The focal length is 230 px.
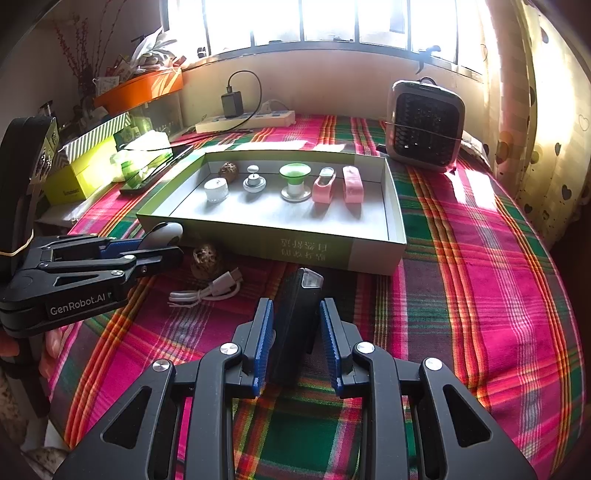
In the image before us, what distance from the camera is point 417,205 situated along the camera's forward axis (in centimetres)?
23.1

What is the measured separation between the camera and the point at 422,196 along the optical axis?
246 mm

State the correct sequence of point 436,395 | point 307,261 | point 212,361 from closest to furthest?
1. point 436,395
2. point 212,361
3. point 307,261

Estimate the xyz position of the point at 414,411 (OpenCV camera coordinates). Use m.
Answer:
(0.042, 0.057, 0.055)

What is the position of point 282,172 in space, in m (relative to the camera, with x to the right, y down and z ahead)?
(-0.011, -0.078, 0.227)

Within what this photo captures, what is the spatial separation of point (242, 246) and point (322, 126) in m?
0.406

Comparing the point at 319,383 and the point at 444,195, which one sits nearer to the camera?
the point at 319,383

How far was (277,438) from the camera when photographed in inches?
3.65

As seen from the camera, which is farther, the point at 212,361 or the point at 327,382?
the point at 327,382

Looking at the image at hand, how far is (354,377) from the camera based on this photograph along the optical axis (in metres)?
0.068

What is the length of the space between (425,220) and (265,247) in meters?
0.168

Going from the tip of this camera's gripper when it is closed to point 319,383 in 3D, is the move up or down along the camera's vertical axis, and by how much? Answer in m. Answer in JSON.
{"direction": "down", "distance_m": 0.043}

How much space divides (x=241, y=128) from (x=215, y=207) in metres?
0.337

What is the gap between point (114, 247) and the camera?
0.138 metres

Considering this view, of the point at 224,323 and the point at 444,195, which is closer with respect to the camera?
the point at 224,323

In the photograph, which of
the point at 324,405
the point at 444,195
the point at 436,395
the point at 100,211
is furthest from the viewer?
the point at 100,211

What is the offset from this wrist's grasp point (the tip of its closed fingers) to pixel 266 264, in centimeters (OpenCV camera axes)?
(-2.3, -2.3, 5.4)

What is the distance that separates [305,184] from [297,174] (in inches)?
1.66

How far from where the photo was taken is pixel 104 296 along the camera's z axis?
0.271ft

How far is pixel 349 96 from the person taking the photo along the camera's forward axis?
19.24 inches

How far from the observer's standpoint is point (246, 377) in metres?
0.069

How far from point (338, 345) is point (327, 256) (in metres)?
0.092

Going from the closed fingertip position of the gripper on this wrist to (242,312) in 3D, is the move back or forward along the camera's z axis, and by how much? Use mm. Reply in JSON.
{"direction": "forward", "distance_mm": 25}

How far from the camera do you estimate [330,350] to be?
8.2 centimetres

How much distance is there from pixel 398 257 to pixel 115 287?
17.7 cm

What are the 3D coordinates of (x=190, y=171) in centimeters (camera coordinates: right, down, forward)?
(-13.3, -9.8, 26.2)

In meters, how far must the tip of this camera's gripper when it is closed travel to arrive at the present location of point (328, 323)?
0.037
